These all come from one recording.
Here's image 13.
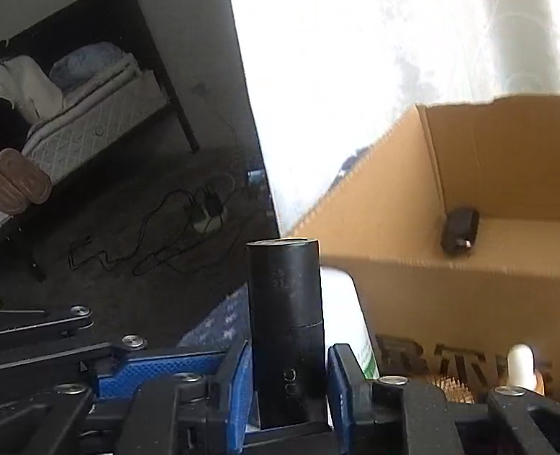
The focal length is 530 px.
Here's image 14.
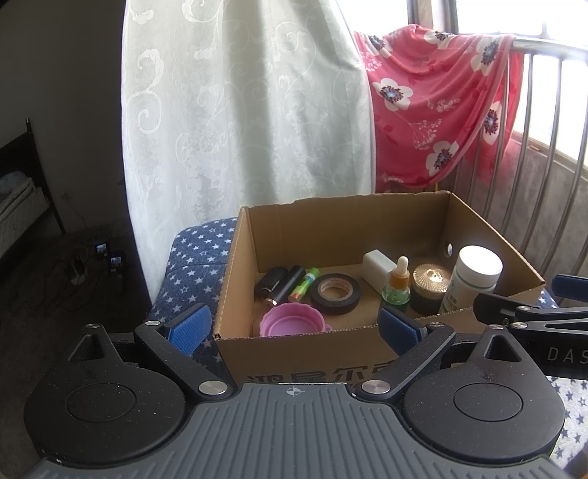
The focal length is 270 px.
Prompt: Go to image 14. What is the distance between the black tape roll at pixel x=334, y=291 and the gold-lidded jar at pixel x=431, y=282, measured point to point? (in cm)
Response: 13 centimeters

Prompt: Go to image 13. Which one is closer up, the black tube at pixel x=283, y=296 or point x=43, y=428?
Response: point x=43, y=428

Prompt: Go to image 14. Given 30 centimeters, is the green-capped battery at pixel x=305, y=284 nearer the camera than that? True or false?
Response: false

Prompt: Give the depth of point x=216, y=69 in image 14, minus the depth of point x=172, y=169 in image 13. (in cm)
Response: -185 centimeters

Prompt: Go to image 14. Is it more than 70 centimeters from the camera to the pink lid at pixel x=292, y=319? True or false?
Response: false

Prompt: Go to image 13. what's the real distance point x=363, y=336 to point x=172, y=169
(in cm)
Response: 215 centimeters

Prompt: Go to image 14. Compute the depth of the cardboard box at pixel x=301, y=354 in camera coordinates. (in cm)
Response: 19 centimeters

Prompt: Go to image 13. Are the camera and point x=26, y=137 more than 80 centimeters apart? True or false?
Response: true

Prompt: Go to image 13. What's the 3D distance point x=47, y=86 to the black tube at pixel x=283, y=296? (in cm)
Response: 215 centimeters

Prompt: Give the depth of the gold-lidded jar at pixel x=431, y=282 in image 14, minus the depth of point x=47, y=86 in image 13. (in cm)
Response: -166 centimeters

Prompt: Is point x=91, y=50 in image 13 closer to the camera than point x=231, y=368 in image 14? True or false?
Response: false

